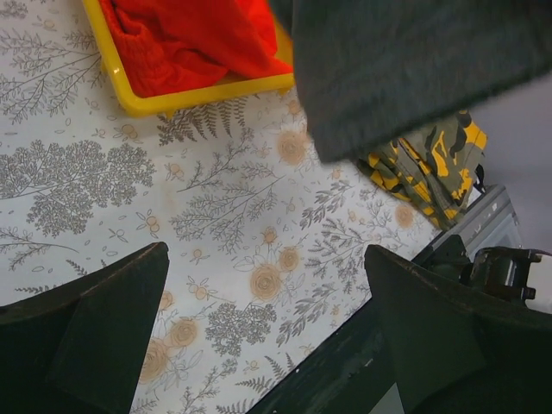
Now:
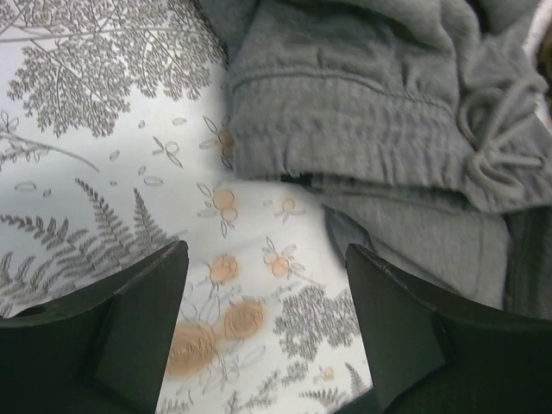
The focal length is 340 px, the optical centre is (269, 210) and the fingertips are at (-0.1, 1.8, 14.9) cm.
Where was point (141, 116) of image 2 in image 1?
[100, 218]
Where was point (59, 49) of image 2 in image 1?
[52, 193]
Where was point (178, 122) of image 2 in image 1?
[122, 218]
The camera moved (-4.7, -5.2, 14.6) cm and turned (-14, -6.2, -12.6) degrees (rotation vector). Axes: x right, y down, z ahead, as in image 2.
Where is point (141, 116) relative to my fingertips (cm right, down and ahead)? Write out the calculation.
Match in image 1: (100, 218)
Lens distortion: small, but there's too little parallax to triangulate reliably
Depth ≈ 17.7 cm
Right of the camera = (x - centre x) * depth / focal length = (141 - 269) * 17.7 / 340 = -6.7 cm
Down from the camera = (y - centre y) * depth / focal length = (116 - 210) * 17.7 / 340 = -4.9 cm
From the fingertips = (right, down, depth) - fingertips = (-6.7, -4.9, 17.7) - (-0.1, 1.8, 14.9) = (-6.6, -6.7, 2.8) cm
Between the fingers? no
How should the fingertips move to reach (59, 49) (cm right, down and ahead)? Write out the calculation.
Match in image 1: (52, 193)
Lens distortion: small
Corrected for the turn = (52, 193) rotated by (14, 6.2, 12.6) degrees = (107, 67)
Parallax in x = 107 - 59 = 48 px
Pixels from centre = 107 - 269 = -162 px
Depth = (focal length * move right - pixels from centre * move ahead) / parallax = (340 * (-4.7) - (-162) * 14.6) / 48 = (-1598 - (-2365.2)) / 48 = 767.2 / 48 = 16.0 cm
Right of the camera ≈ -10.0 cm
Down from the camera ≈ -7.7 cm
From the fingertips = (right, down, depth) - fingertips = (-10.0, -7.7, 16.0) - (-0.1, 1.8, 14.9) = (-9.9, -9.5, 1.1) cm
Between the fingers? no
